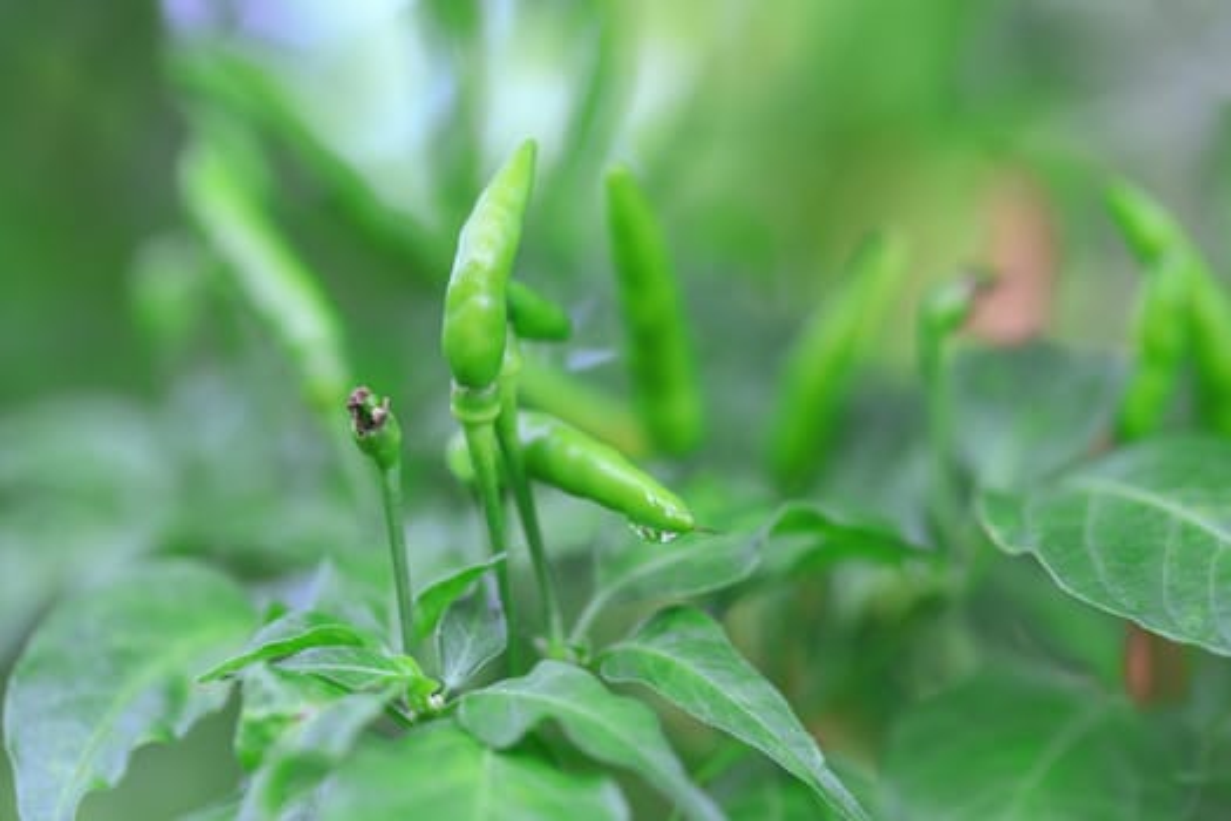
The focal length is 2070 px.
**How long is the plant stem seen at [528, 514], as best you can tell? In centimetres, please.**
2.8

**Tell me the width of the green chili pepper seen at [653, 320] in the real world. In centimetres, please.**
0.8

**To grasp the plant stem seen at [528, 514], what opening width is needed? In centimetres, please.**
0.2

**What's the physical length of the green chili pepper seen at [653, 320]? In centimetres, please.**
3.8

